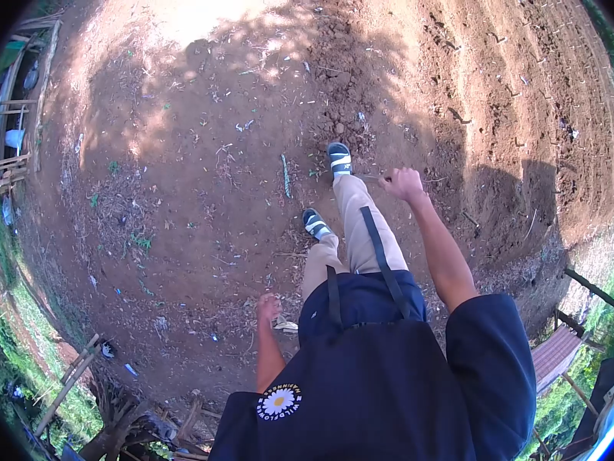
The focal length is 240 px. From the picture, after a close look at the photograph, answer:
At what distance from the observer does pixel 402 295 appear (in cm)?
47.9

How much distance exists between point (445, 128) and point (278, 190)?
1100mm

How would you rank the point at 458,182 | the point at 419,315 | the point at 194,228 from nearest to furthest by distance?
1. the point at 419,315
2. the point at 458,182
3. the point at 194,228

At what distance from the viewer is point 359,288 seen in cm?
52.6

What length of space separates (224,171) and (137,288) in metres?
1.27

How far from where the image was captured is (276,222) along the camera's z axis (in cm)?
142.3

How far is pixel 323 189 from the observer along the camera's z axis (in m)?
1.33

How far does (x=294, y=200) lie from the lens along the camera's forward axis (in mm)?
1387

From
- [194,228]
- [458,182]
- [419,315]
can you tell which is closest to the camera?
[419,315]

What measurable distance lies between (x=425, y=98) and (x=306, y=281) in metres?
1.30

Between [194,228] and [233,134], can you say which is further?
[194,228]

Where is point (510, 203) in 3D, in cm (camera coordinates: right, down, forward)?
(145.4, -19.7, 120.8)

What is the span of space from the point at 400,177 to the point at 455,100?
109.0cm

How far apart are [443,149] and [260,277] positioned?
1.45 meters

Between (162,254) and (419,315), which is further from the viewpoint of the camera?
(162,254)

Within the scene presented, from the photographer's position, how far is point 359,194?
0.67m

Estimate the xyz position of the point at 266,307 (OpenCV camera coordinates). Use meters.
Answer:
(-0.125, 0.234, 0.686)

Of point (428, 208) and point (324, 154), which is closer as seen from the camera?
point (428, 208)

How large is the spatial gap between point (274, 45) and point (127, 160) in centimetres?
122.8

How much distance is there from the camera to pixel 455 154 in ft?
3.84

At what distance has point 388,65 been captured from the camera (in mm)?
1106

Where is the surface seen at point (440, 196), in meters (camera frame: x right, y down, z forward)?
(0.818, -0.214, 1.274)

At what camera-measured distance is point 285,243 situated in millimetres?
1475
